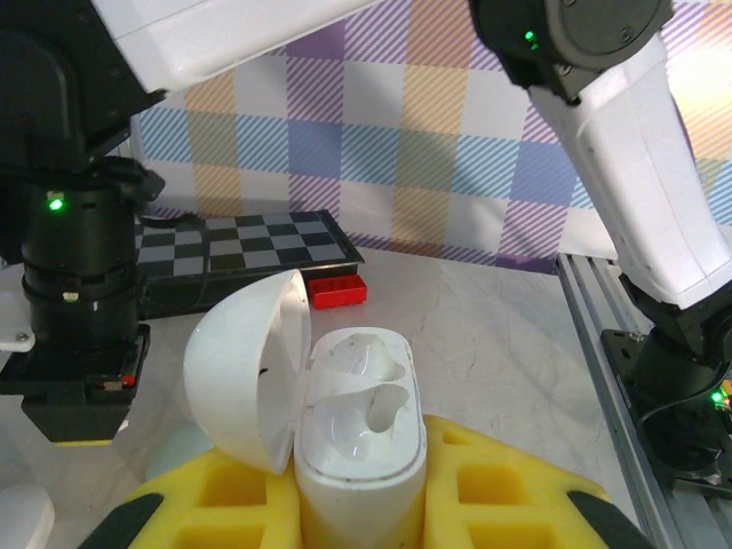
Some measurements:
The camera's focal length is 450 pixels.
(1) What's the physical length of the lid at pixel <247, 351>?
Solution: About 2.9 cm.
(2) distance camera the white charging case at pixel <341, 403>
Solution: About 7.5 cm.
